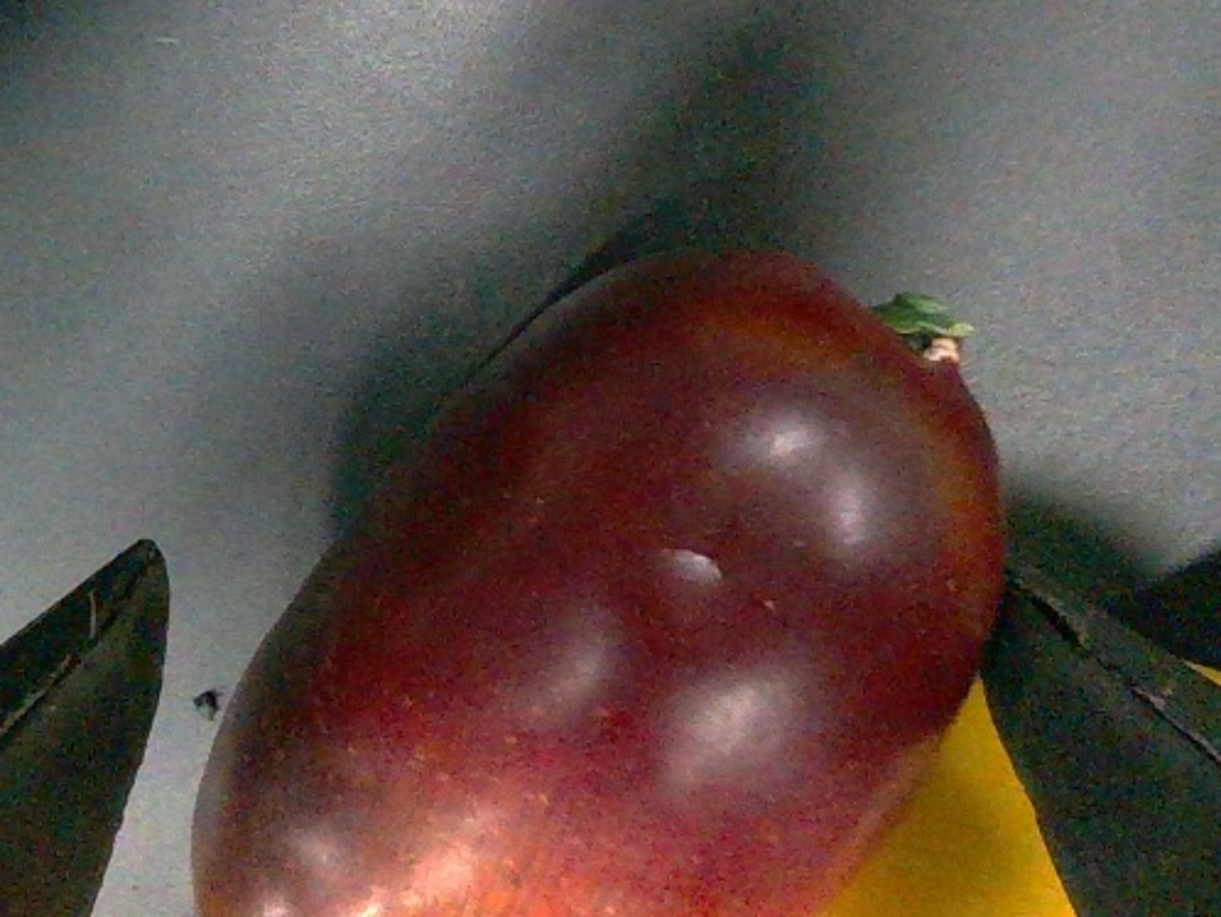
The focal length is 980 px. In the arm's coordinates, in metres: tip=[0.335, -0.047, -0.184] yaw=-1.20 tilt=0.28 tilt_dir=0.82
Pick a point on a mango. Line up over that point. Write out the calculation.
Mango: pixel (636, 650)
Going straight down, the gripper lands at: (565, 583)
Gap right in the picture ≈ 0.007 m
Gap up in the picture ≈ 0.004 m
Picture right, in the arm's axes = (cos(yaw), sin(yaw)) = (cos(-1.20), sin(-1.20)) = (0.362, -0.932)
Picture up, in the arm's axes = (-sin(yaw), cos(yaw)) = (0.932, 0.362)
Move = gap right * picture right + gap up * picture up = 0.007 * (0.362, -0.932) + 0.004 * (0.932, 0.362) = (0.006, -0.005) m
Target = tip + move = (0.335, -0.047) + (0.006, -0.005) = (0.341, -0.052) m
Distance to move = sqrt(0.006^2 + (-0.005)^2) = 0.008 m
Already lined up (within 0.02 m)? 0.008 < 0.02, so yes
